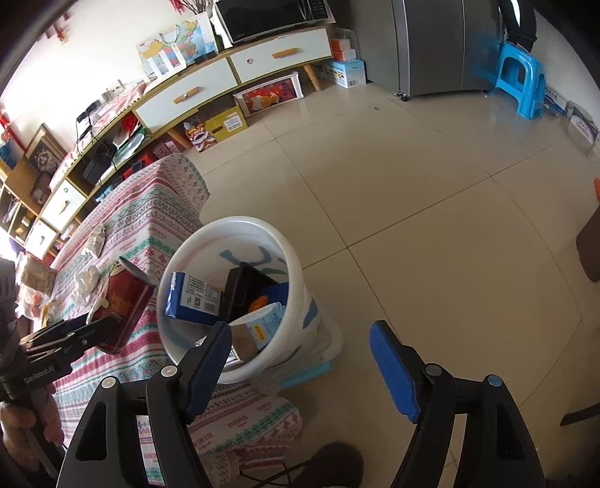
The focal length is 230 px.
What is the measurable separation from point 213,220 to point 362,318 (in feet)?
1.79

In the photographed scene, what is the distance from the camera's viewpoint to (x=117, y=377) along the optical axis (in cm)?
19.3

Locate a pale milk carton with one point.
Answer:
[259, 327]

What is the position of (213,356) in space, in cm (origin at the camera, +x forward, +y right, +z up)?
(8.6, -3.6, -3.8)

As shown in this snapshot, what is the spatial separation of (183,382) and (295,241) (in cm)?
54.4

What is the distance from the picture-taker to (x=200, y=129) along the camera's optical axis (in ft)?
2.77

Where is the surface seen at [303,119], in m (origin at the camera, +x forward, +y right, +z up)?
(0.868, 0.010, 0.632)

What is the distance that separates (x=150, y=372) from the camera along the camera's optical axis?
196mm

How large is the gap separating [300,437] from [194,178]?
0.66 meters

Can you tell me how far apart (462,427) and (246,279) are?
539mm

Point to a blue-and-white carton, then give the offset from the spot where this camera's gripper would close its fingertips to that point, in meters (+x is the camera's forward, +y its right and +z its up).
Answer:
(193, 295), offset (0.135, -0.135, -0.002)

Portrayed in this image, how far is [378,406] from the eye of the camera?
388mm

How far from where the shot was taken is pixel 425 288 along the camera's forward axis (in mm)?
471

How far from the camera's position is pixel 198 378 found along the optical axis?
0.227 ft

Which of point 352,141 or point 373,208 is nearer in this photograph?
point 373,208

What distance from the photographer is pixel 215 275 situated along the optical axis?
31.7 cm

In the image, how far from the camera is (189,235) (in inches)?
15.86

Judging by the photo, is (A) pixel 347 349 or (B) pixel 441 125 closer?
(A) pixel 347 349

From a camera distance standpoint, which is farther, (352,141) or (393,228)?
(352,141)
